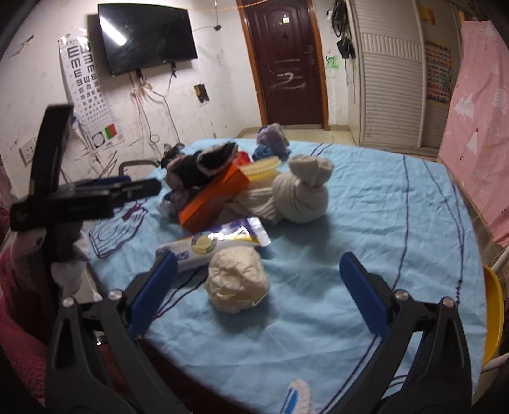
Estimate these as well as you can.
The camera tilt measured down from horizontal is 39°.
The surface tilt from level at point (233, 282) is 21°.
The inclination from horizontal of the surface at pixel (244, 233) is 12°.
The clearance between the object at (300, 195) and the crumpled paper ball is 0.05 meters.
